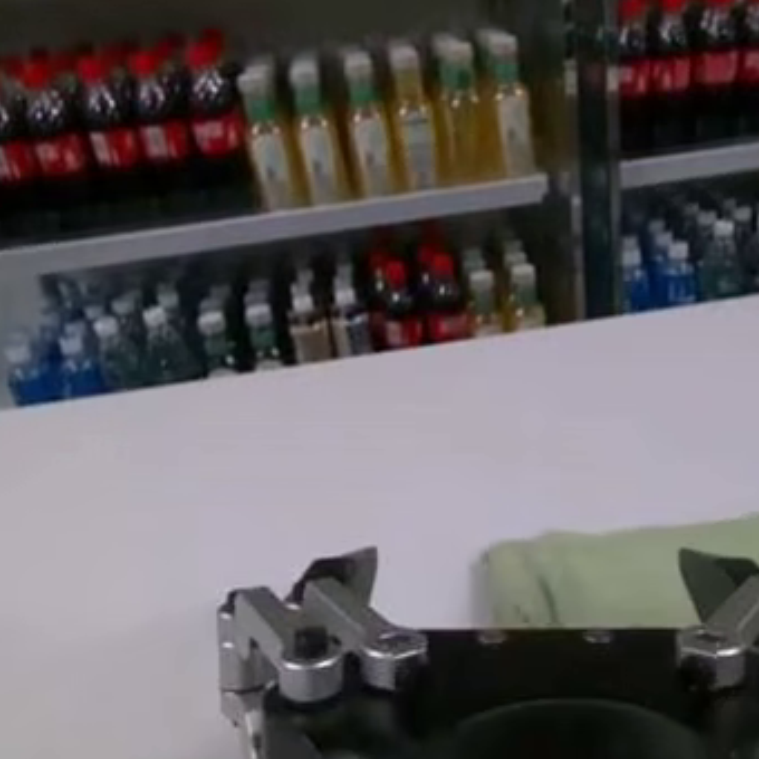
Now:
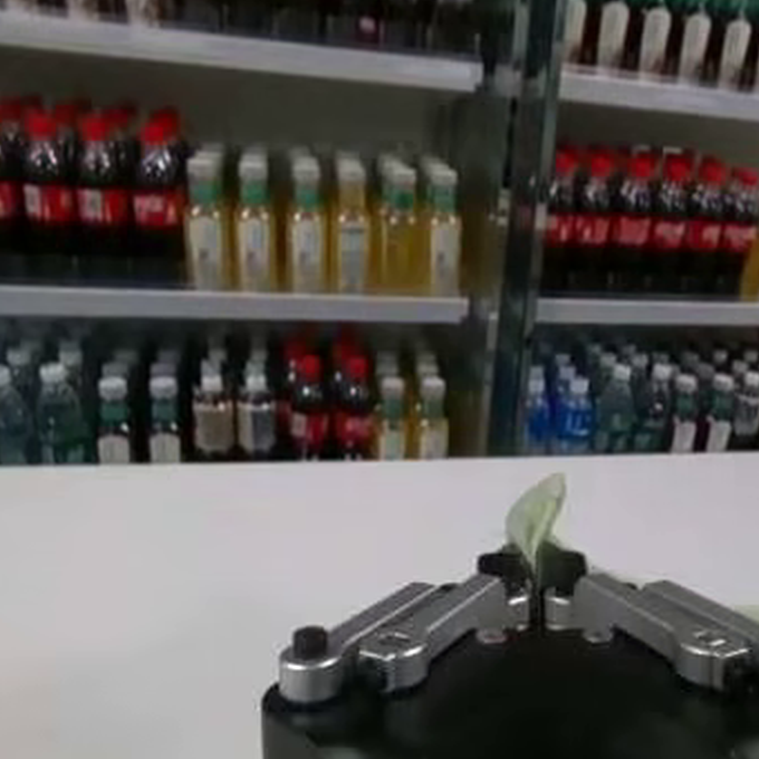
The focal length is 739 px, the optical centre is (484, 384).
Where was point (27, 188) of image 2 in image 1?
[93, 136]
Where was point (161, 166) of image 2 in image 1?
[214, 89]
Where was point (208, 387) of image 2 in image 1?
[300, 308]
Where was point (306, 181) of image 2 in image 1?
[360, 78]
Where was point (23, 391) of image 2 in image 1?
[133, 338]
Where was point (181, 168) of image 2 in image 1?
[233, 88]
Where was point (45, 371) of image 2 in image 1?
[148, 315]
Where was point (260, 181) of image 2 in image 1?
[313, 87]
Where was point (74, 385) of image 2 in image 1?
[176, 325]
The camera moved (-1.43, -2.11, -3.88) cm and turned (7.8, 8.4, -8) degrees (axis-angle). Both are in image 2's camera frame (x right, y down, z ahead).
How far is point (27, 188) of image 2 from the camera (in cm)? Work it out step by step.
In image 1: (93, 136)
Lens distortion: small
Corrected for the turn = (93, 136) rotated by (-7.8, -8.4, 8) degrees = (-2, 165)
Disparity in x = -2 - 27 = -29 px
Pixels from centre = -2 - 484 = -486 px
Depth = (focal length * move right - pixels from centre * move ahead) / disparity = (739 * (-1.43) - (-486) * (-3.88)) / (-29) = (-1056.77 - 1885.68) / (-29) = -2942.45 / (-29) = 101.5 cm
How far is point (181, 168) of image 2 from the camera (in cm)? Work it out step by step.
In image 1: (233, 88)
Lens distortion: small
Corrected for the turn = (233, 88) rotated by (-7.8, -8.4, 8) degrees = (159, 147)
Disparity in x = 159 - 181 = -22 px
Pixels from centre = 159 - 484 = -325 px
Depth = (focal length * move right - pixels from centre * move ahead) / disparity = (739 * (-1.43) - (-325) * (-3.88)) / (-22) = (-1056.77 - 1261) / (-22) = -2317.77 / (-22) = 105.4 cm
